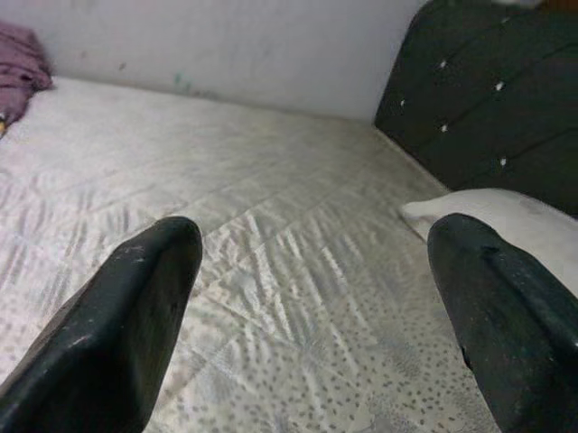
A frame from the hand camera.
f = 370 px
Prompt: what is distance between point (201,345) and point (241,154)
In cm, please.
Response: 63.1 centimetres

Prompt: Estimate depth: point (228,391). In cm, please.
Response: 46.3 centimetres

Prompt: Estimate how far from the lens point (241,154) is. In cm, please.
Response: 103.0 centimetres

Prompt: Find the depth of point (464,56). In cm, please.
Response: 115.3 centimetres

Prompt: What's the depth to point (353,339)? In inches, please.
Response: 23.0 inches

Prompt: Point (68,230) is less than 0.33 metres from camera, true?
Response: No

